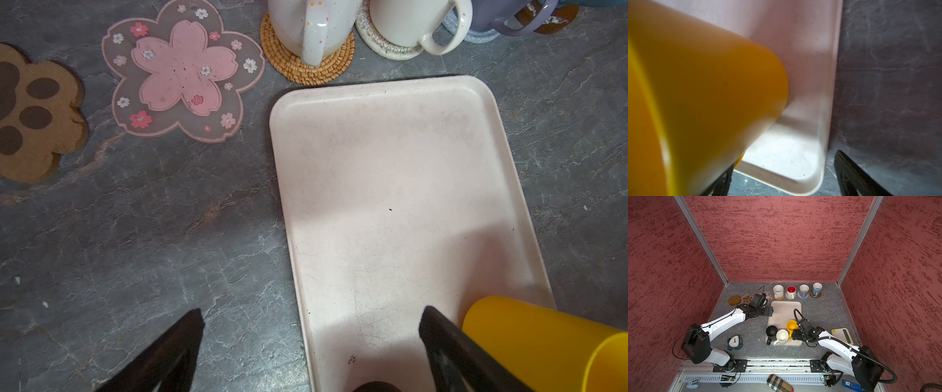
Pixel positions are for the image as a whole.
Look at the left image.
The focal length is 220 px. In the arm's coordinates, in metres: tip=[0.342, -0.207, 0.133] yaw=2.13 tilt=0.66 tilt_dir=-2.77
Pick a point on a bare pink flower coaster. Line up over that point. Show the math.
Bare pink flower coaster: at (183, 68)
Where the gripper would land: (292, 277)
Error right in the image ≈ -0.112 m
Error up in the image ≈ 0.195 m
Image right, in the arm's axes = (cos(yaw), sin(yaw)) = (cos(2.13), sin(2.13)) = (-0.531, 0.848)
Image up, in the arm's axes = (-sin(yaw), cos(yaw)) = (-0.848, -0.531)
Move = error right · image right + error up · image up = -0.112 · (-0.531, 0.848) + 0.195 · (-0.848, -0.531) = (-0.106, -0.199) m
Goal = tip + move = (0.342, -0.207) + (-0.106, -0.199) = (0.236, -0.406) m
Distance to move = √((-0.106)² + (-0.199)²) = 0.225 m
Lined up to begin with (within 0.02 m)? 0.225 ≥ 0.02, so no
